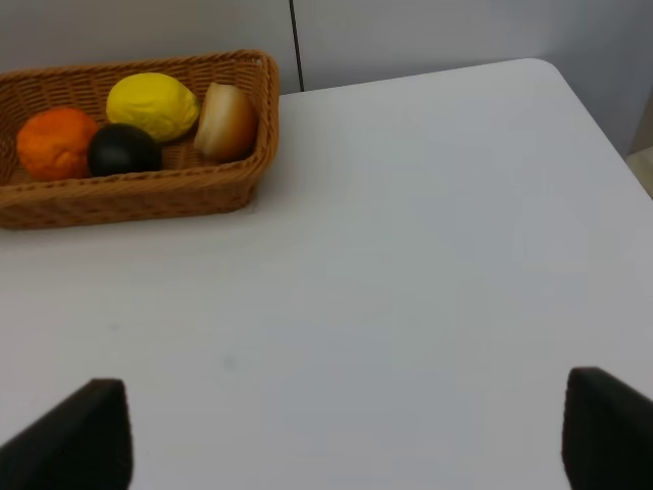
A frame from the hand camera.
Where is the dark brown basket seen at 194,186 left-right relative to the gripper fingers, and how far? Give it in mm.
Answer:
98 millimeters left to line up with the dark brown basket seen at 194,186.
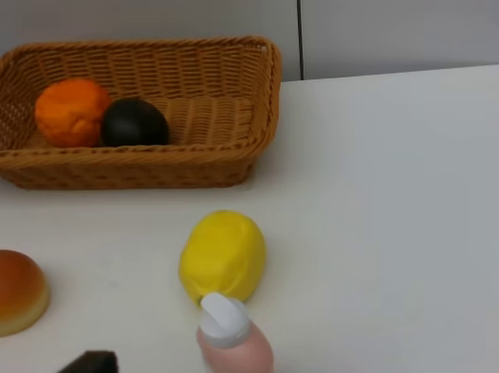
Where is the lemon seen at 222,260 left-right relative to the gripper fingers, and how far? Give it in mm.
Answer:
56 millimeters left to line up with the lemon seen at 222,260.
